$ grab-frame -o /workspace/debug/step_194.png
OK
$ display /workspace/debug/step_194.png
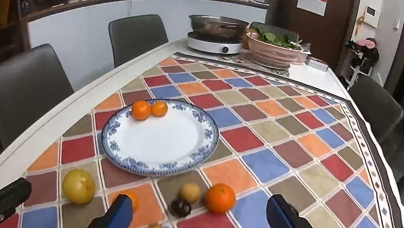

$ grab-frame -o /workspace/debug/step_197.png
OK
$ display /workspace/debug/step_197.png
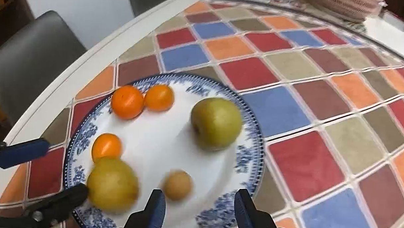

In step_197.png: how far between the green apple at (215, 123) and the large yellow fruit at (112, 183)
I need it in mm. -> The vector from the green apple at (215, 123) to the large yellow fruit at (112, 183) has a length of 98mm.
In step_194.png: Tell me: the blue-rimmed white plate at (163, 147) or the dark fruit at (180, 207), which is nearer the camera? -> Between the blue-rimmed white plate at (163, 147) and the dark fruit at (180, 207), the lens is nearest to the dark fruit.
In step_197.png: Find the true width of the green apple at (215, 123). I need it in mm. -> The green apple at (215, 123) measures 44mm across.
